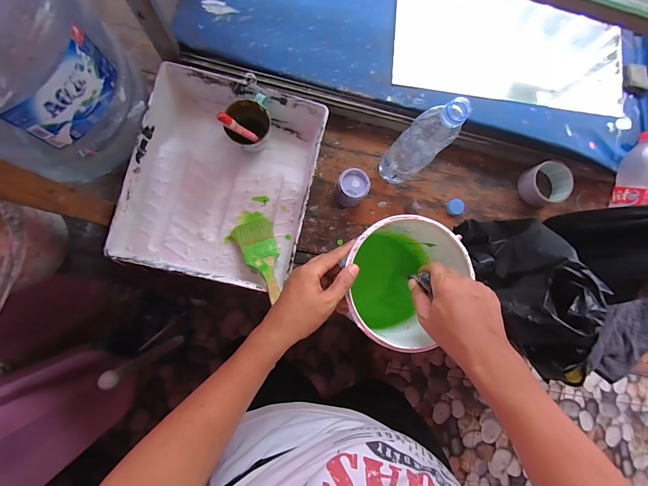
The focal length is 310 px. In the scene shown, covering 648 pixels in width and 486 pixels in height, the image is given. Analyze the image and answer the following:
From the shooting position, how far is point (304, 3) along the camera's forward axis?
624mm

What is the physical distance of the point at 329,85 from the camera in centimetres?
58.1

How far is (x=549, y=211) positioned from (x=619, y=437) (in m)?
1.499

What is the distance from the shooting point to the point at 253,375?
0.333 m

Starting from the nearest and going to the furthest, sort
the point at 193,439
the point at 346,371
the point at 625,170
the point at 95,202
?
the point at 193,439, the point at 95,202, the point at 625,170, the point at 346,371

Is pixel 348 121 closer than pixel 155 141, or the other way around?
pixel 155 141

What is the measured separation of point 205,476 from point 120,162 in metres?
0.499

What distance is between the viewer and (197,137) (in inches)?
22.51

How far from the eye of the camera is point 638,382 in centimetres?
144.9

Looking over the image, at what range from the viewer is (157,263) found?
0.505 meters

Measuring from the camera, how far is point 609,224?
53.1 cm

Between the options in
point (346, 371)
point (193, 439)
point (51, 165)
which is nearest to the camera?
point (193, 439)

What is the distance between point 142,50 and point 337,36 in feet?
1.225

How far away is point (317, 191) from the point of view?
605mm

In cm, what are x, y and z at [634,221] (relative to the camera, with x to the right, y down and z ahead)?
(49.6, -3.4, 49.8)

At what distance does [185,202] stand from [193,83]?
0.696 ft

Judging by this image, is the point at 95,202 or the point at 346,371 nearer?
the point at 95,202

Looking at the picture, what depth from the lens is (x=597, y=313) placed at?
378 millimetres

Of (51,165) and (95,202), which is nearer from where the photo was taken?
(95,202)

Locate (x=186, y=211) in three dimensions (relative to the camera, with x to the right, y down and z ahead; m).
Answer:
(-0.237, -0.055, 0.536)

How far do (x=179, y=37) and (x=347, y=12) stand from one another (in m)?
0.326

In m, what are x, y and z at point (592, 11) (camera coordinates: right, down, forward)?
(0.306, -0.264, 0.355)

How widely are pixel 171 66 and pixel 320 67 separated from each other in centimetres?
26.2
